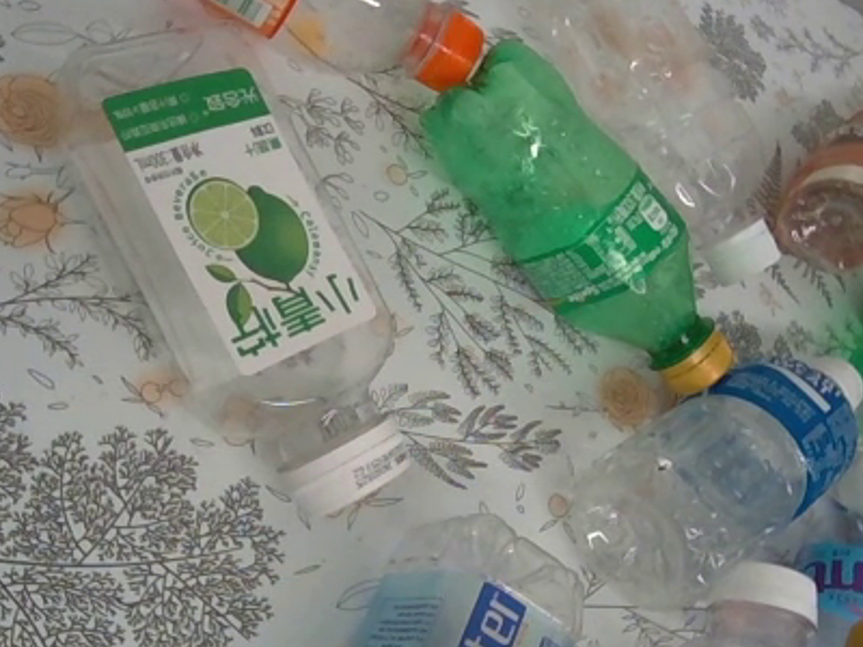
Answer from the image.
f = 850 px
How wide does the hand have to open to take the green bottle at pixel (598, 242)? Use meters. 0.058 m
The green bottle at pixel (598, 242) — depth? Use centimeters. 32.1 cm
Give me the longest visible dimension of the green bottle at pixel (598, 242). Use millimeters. 155 mm
